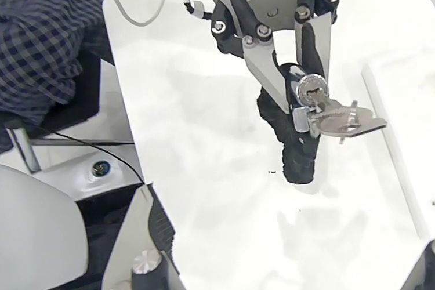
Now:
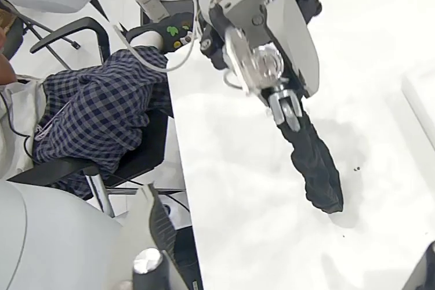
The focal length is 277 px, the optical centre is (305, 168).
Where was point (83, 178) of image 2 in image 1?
[4, 132]
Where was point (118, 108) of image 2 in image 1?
[47, 58]
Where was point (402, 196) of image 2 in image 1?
[353, 176]
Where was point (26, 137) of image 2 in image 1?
out of view
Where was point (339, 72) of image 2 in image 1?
hidden
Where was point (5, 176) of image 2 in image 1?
out of view
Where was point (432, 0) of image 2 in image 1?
out of view
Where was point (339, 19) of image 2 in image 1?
out of view
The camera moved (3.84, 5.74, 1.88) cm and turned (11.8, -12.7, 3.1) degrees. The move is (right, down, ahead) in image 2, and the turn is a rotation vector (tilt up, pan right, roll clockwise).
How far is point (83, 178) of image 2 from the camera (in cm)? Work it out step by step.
In image 1: (4, 132)
Lens distortion: too large to triangulate
Depth: about 70.4 cm
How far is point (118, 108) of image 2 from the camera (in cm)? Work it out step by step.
In image 1: (47, 58)
Lens distortion: too large to triangulate
Depth: about 54.1 cm
